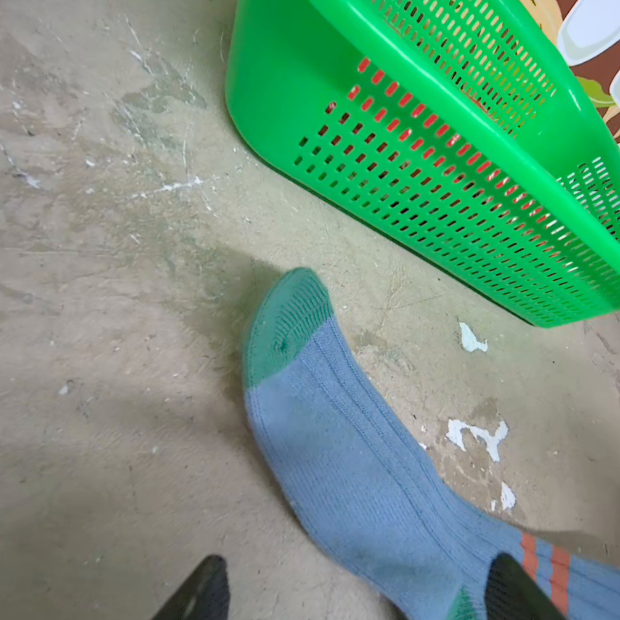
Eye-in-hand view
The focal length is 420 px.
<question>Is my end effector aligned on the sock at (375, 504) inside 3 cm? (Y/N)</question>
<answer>N.</answer>
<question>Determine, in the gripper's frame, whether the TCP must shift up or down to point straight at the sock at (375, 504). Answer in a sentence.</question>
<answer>Go down.</answer>
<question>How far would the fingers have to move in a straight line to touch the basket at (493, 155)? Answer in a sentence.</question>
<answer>The gap is 15.7 cm.</answer>
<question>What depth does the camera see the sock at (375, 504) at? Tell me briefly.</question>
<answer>Estimated at 17.4 cm.</answer>
